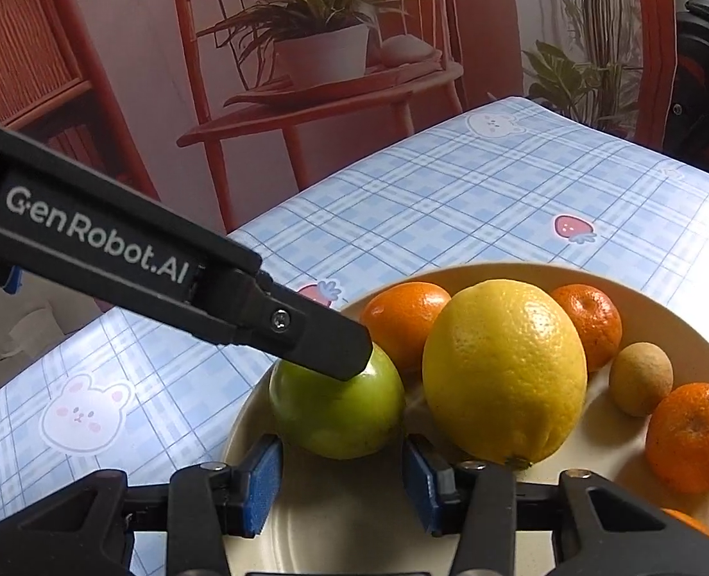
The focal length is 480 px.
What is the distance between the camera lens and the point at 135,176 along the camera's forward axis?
68.1 cm

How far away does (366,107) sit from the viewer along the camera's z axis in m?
0.718

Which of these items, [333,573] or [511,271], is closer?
[333,573]

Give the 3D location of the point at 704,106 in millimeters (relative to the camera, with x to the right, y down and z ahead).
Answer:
(755, -410, 779)

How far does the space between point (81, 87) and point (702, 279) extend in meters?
0.746

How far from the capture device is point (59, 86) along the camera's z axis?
0.562 metres

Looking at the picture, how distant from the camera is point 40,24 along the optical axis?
0.497m

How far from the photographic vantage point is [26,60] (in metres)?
0.520

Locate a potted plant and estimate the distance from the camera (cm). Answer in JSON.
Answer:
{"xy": [323, 32], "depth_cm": 63.4}

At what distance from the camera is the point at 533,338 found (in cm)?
13.4

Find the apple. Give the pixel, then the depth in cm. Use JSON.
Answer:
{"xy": [342, 410], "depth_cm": 14.7}

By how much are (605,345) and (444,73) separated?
661mm

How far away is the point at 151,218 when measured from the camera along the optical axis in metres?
0.070

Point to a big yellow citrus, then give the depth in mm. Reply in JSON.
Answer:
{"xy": [503, 372], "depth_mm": 132}

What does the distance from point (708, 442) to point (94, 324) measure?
33.0cm

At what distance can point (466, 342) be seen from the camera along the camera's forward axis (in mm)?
142

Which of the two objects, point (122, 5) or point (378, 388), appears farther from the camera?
point (122, 5)

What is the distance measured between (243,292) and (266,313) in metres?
0.030

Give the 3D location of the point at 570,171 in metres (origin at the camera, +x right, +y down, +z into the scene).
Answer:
(0.155, -0.086, 0.315)

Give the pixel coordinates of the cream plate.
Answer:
(689, 321)

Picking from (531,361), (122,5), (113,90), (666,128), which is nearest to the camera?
(531,361)
